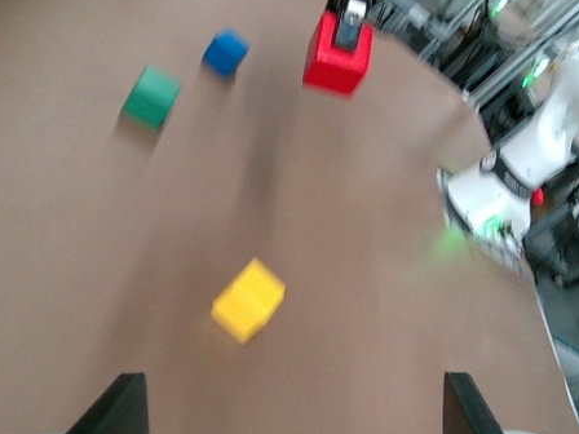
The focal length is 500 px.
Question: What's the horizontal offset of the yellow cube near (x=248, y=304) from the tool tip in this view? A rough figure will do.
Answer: Best guess: 3 in to the left.

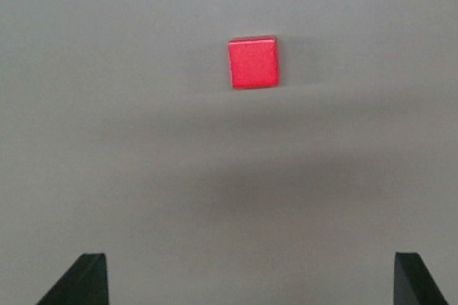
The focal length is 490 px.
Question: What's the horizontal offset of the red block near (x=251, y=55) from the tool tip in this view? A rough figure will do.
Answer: Best guess: 1 in to the left.

